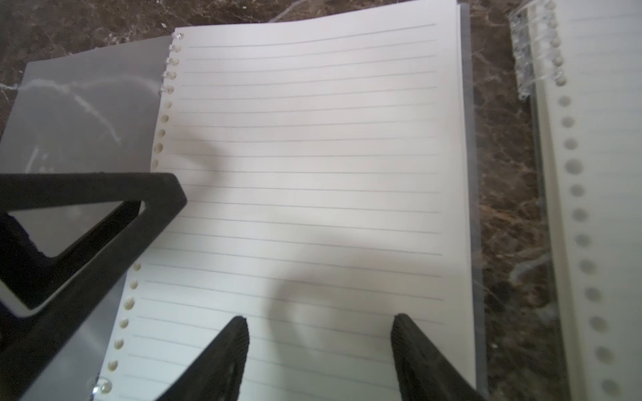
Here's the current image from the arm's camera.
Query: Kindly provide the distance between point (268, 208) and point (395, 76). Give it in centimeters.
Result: The distance is about 9.6 cm.
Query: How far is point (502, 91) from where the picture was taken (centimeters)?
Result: Roughly 11.3 cm.
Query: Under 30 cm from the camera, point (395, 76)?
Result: Yes
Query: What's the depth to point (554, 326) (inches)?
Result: Its depth is about 3.6 in.
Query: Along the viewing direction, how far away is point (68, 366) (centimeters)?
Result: I'd estimate 13.5 cm.
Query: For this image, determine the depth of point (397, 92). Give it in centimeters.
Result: 12.0 cm or so.
